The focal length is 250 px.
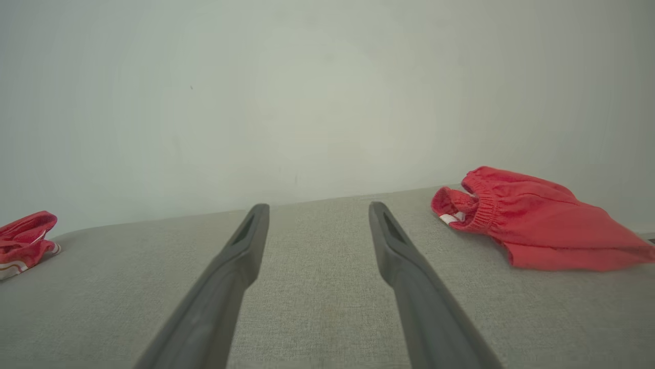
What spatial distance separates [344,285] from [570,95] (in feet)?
2.13

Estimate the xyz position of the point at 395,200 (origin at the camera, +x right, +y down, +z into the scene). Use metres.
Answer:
(0.113, -0.006, 0.425)

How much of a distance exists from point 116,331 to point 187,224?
23.8 cm

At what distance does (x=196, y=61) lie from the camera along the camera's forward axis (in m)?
0.54

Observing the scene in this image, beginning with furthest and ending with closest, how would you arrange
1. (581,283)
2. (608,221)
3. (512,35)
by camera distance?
(512,35) → (608,221) → (581,283)

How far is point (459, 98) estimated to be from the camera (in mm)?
535

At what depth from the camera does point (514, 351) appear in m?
0.18

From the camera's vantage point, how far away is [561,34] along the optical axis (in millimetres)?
473

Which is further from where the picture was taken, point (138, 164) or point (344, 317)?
point (138, 164)

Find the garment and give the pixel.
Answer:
[26,241]

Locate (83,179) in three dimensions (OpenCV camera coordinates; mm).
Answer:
(-690, -69, 671)

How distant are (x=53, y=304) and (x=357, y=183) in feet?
1.87

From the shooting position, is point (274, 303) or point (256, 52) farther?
point (256, 52)

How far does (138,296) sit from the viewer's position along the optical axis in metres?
0.29

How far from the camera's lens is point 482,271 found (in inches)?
9.98

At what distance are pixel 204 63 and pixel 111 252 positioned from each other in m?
0.42

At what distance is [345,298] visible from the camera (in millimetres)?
249

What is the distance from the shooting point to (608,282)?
0.22m
